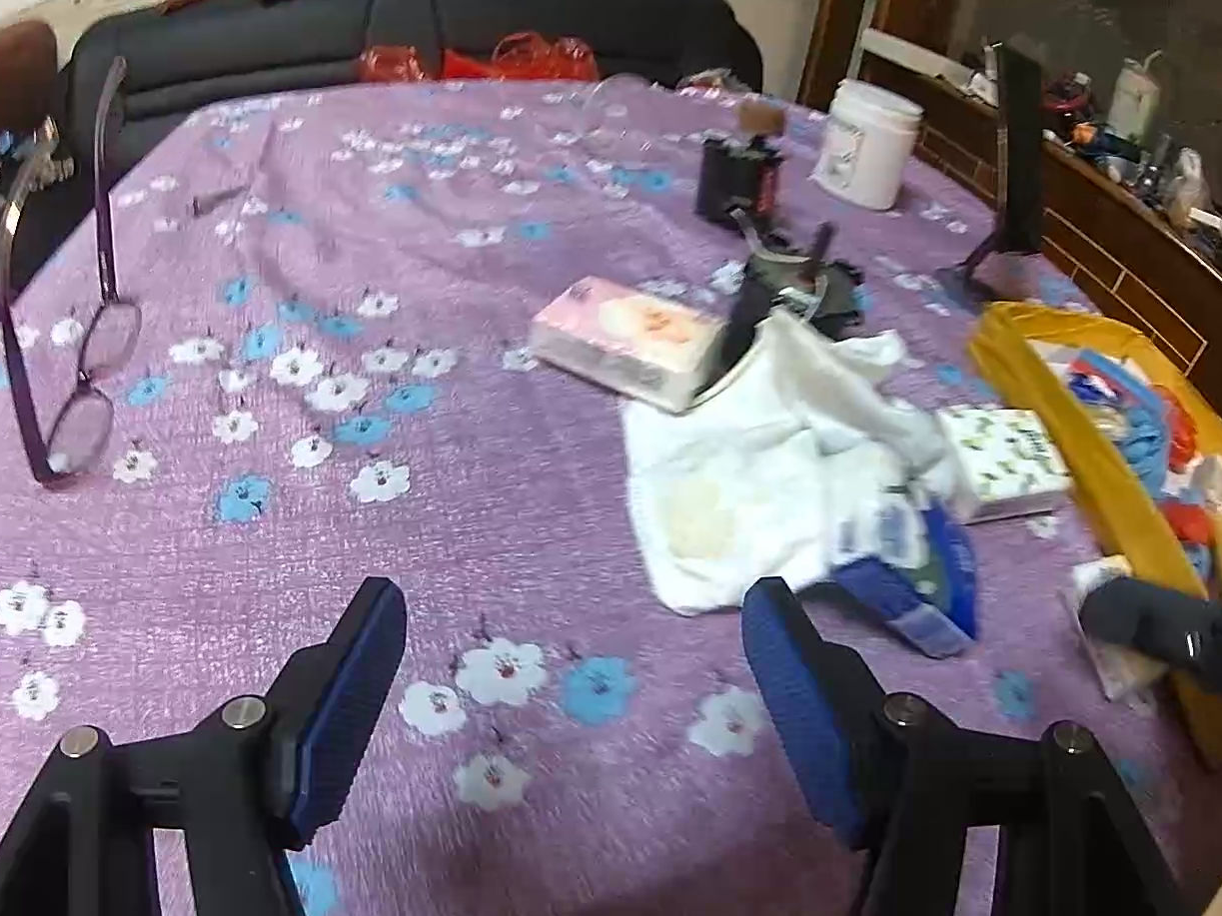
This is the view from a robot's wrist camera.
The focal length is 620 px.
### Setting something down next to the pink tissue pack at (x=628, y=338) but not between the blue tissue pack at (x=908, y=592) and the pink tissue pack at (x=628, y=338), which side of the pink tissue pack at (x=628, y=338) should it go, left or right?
Left.

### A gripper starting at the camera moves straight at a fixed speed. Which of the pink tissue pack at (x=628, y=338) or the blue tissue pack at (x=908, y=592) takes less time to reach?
The blue tissue pack.

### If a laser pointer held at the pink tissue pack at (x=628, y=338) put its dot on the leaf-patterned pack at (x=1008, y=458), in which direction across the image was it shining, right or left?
Right.

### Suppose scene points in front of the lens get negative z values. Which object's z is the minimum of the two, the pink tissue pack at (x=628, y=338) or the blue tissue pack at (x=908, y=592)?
The pink tissue pack.

